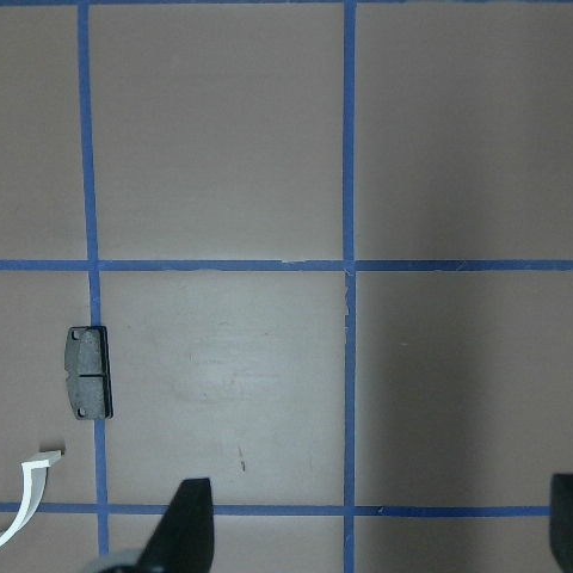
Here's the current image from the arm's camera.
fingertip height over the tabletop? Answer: 36.1 cm
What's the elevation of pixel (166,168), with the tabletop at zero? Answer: 0.0 cm
